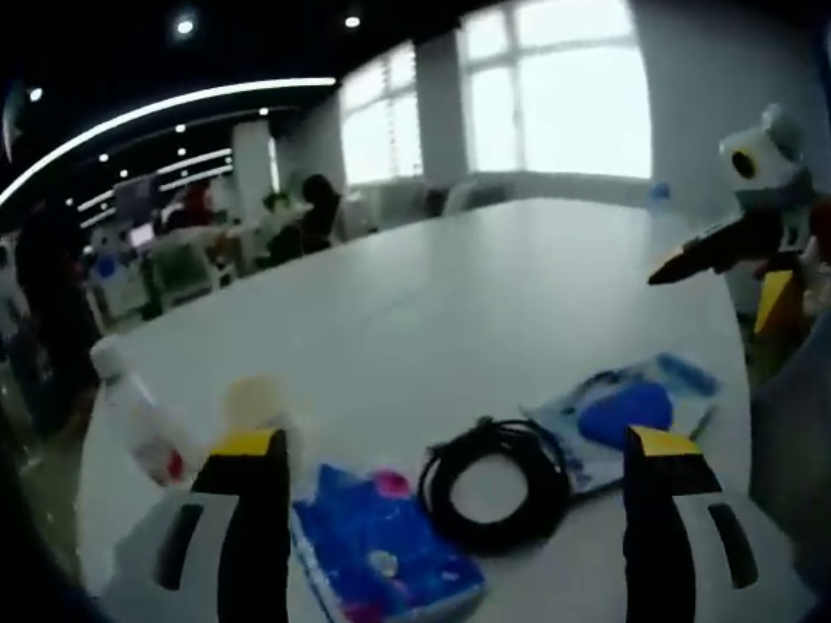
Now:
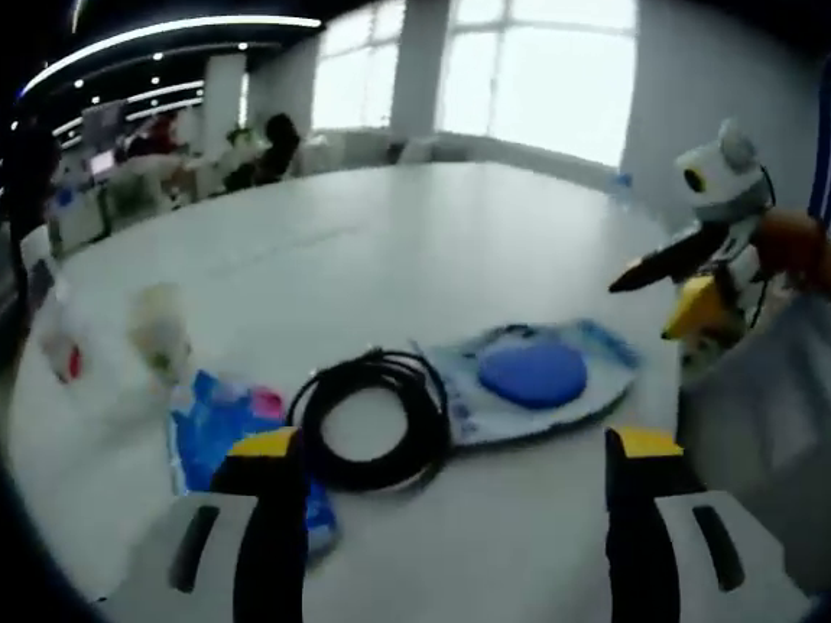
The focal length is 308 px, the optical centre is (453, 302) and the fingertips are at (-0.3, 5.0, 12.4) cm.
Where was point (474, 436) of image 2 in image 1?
[590, 484]
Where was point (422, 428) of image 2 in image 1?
[543, 485]
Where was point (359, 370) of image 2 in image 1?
[476, 442]
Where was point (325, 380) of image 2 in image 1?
[446, 455]
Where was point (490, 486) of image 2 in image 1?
[606, 525]
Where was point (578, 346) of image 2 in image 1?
[660, 382]
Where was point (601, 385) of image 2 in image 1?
[685, 416]
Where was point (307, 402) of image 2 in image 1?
[432, 477]
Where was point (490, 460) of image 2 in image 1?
[604, 503]
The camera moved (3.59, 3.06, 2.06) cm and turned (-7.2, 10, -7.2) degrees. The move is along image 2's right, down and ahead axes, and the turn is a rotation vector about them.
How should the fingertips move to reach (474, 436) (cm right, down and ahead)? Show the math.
Same point in image 1: (590, 484)
Lens distortion: too large to triangulate
Depth ≈ 18.8 cm
Right of the camera ≈ 1.4 cm
Down from the camera ≈ 8.8 cm
Offset = (right, down, depth) - fingertips = (1.4, 8.8, 18.8) - (-0.3, 5.0, 12.4) = (1.7, 3.8, 6.4) cm
Between the fingers? no
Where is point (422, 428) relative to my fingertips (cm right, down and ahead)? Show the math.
Same point in image 1: (543, 485)
Lens distortion: too large to triangulate
Depth ≈ 19.3 cm
Right of the camera ≈ -2.0 cm
Down from the camera ≈ 8.4 cm
Offset = (right, down, depth) - fingertips = (-2.0, 8.4, 19.3) - (-0.3, 5.0, 12.4) = (-1.7, 3.4, 6.9) cm
Between the fingers? no
